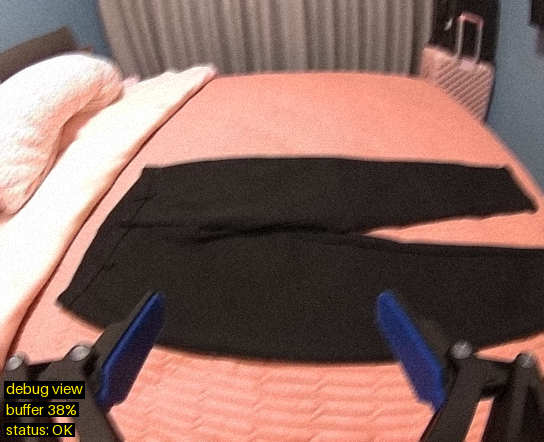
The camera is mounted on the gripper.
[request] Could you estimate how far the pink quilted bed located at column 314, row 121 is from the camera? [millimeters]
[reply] Close to 714 millimeters.
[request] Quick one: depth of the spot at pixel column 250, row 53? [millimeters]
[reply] Roughly 1468 millimeters from the viewpoint.
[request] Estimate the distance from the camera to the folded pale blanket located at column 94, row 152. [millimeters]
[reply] Depth: 623 millimeters.
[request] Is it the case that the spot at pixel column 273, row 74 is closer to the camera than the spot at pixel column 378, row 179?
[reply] No
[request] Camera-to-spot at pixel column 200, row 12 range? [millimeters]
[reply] 1259 millimeters from the camera.
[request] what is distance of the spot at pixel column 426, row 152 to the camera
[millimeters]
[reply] It's about 580 millimeters away.
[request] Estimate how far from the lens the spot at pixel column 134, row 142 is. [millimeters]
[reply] The depth is 660 millimeters.
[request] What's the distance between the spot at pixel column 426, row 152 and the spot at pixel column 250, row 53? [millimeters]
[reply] Estimated: 1352 millimeters.
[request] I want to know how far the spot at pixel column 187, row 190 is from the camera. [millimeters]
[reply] About 527 millimeters.
